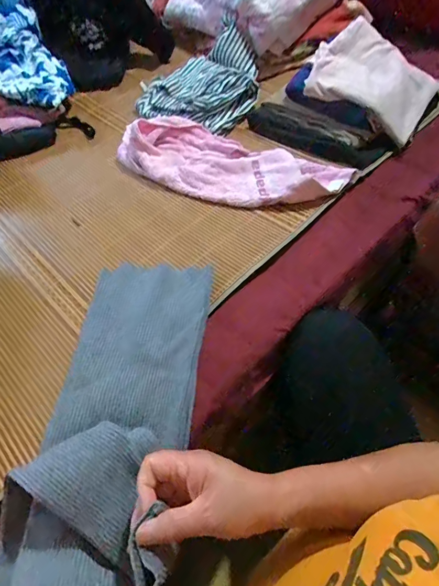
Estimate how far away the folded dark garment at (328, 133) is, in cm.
71.3
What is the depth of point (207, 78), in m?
0.79
